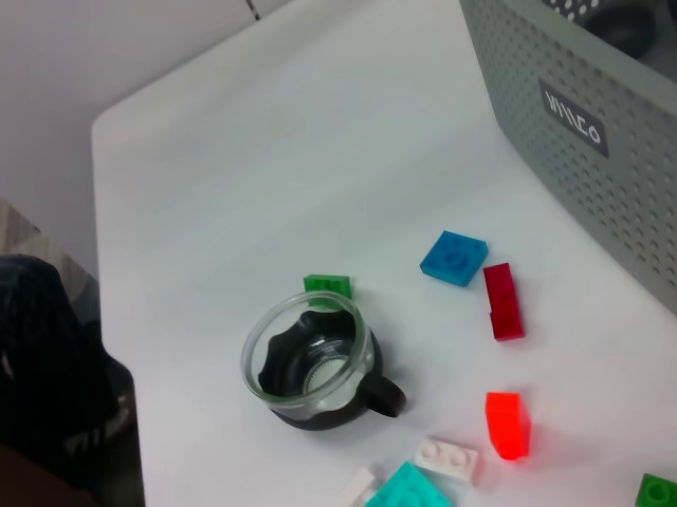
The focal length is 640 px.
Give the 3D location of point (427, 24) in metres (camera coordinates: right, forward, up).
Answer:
(0.078, 0.606, 0.219)

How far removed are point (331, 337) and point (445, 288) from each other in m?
0.079

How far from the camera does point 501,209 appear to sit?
428 mm

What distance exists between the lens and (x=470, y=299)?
394mm

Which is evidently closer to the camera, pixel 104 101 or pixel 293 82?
pixel 293 82

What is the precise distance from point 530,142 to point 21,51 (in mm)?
583

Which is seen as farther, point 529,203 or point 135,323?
point 135,323

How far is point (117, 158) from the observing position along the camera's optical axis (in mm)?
686

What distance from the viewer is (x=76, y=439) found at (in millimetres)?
1473

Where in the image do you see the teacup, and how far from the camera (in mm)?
[311, 364], 400 mm

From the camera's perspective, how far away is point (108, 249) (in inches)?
23.07

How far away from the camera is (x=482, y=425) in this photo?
34.1cm

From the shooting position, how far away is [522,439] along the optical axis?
1.020 feet

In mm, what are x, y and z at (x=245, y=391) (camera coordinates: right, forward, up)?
(-64, 419, -88)

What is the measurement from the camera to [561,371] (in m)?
0.342

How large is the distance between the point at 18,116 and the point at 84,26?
0.138 m

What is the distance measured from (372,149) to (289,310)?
191 mm

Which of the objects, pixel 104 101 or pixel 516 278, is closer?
pixel 516 278
